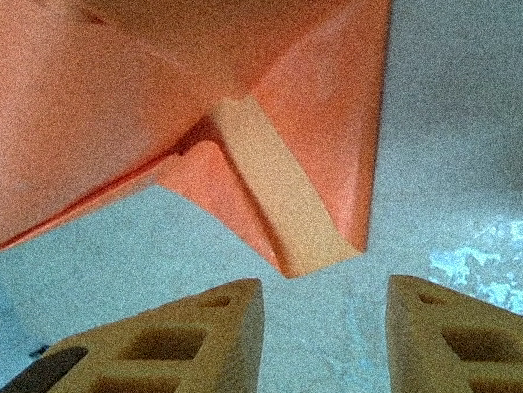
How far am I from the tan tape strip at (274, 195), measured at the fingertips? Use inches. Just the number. 2.6
